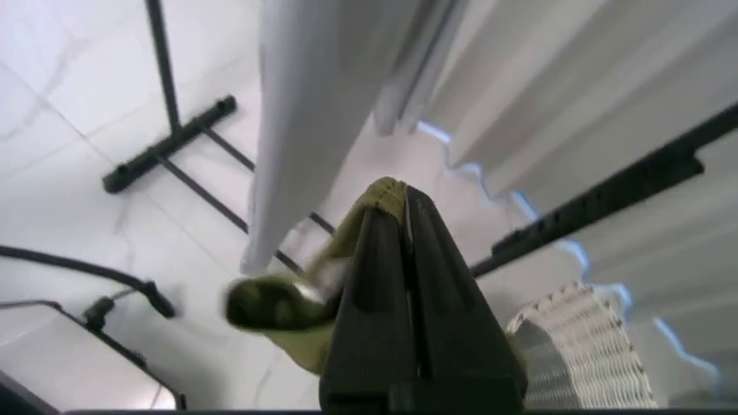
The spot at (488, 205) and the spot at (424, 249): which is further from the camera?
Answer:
spot at (488, 205)
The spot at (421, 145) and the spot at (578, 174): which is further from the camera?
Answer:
spot at (421, 145)
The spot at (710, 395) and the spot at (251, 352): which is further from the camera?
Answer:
spot at (710, 395)
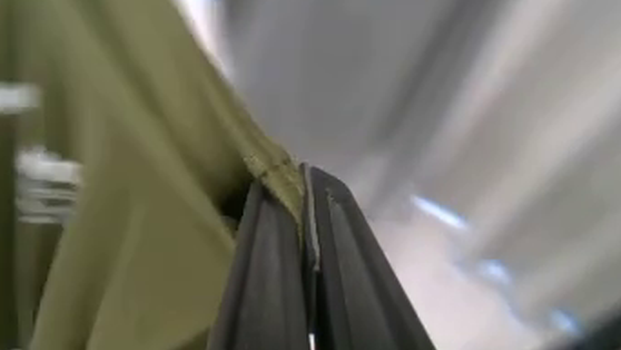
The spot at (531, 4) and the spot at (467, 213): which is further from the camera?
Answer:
spot at (467, 213)
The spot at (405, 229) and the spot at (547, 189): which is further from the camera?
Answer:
spot at (405, 229)
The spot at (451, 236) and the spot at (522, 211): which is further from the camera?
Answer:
spot at (451, 236)
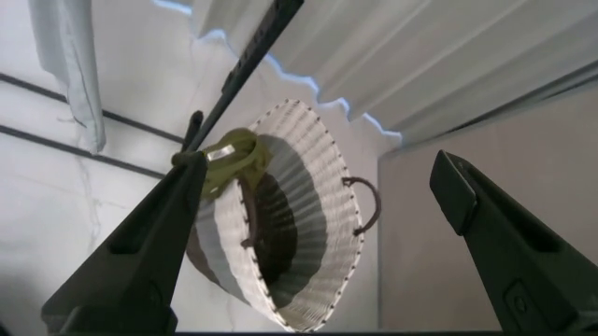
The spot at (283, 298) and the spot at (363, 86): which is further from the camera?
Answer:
spot at (363, 86)
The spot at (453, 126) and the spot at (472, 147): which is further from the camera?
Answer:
spot at (453, 126)
